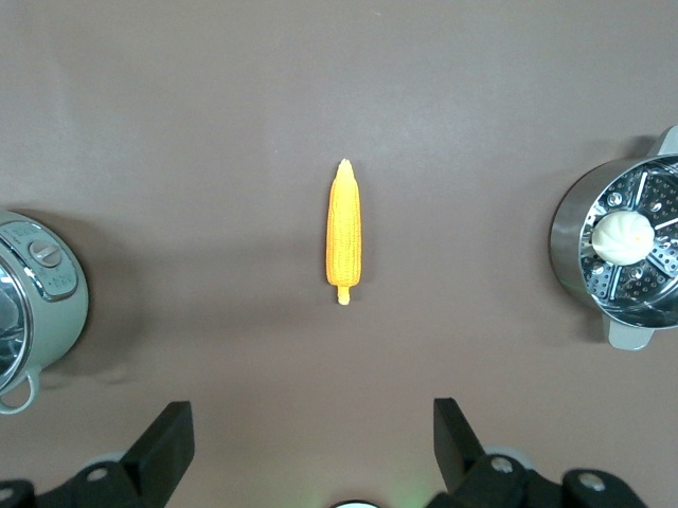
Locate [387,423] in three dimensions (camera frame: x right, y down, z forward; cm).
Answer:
(7.5, 27.8, 67.5)

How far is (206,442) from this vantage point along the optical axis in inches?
26.76

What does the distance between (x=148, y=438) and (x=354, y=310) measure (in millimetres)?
524

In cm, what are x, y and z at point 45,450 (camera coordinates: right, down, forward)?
(-49.9, 32.8, 68.3)

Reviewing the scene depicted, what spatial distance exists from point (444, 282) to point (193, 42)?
1.641 feet

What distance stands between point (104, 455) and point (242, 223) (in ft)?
1.53

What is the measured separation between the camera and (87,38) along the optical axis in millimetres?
562

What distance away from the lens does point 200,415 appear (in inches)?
26.37

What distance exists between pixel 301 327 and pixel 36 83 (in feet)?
1.69

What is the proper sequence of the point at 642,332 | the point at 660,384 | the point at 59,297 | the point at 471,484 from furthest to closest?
the point at 660,384
the point at 642,332
the point at 59,297
the point at 471,484

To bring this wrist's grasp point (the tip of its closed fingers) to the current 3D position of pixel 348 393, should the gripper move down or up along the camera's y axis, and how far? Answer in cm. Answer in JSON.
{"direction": "down", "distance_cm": 16.4}

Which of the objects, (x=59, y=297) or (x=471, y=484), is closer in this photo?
(x=471, y=484)

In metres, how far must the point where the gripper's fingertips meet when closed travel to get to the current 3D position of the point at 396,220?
0.47

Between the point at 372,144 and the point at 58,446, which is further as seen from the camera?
the point at 58,446

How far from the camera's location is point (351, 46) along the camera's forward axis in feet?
1.86

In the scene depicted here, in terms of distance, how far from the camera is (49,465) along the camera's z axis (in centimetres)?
68.9

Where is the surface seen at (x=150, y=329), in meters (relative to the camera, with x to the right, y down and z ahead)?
(-0.300, 0.117, 0.642)

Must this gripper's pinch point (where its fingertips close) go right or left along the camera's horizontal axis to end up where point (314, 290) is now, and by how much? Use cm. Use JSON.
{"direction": "left", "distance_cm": 3.2}

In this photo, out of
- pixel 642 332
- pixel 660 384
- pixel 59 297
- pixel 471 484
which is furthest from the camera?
pixel 660 384

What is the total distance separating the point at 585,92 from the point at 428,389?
503mm

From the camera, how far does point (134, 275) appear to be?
0.63 m

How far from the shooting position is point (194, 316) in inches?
25.16

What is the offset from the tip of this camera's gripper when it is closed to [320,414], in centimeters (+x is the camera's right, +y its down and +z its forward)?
(-2.4, 20.1, 50.7)

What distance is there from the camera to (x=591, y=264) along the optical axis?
624mm

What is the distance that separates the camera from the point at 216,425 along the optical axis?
67.4cm

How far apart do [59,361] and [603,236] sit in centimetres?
86.1

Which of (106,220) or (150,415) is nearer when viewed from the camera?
(106,220)
